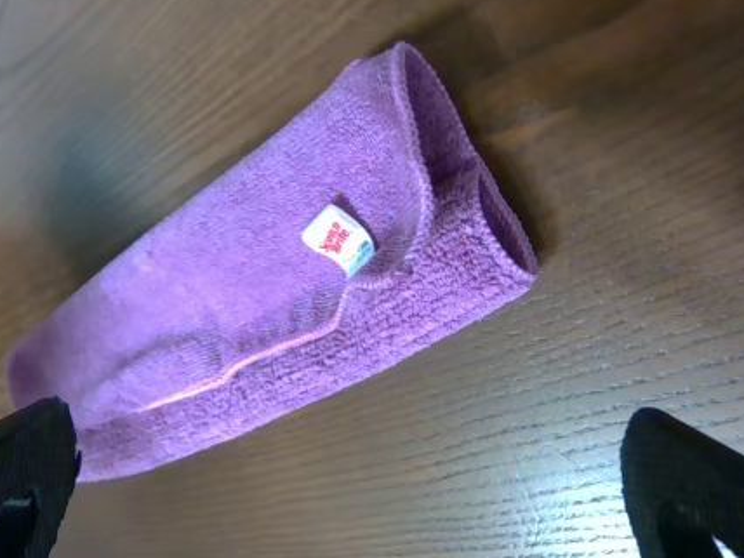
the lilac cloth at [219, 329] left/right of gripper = left
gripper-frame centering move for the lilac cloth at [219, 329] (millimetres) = left by 53, down by 61
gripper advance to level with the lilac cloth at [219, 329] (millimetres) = 129
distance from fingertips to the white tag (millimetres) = 109
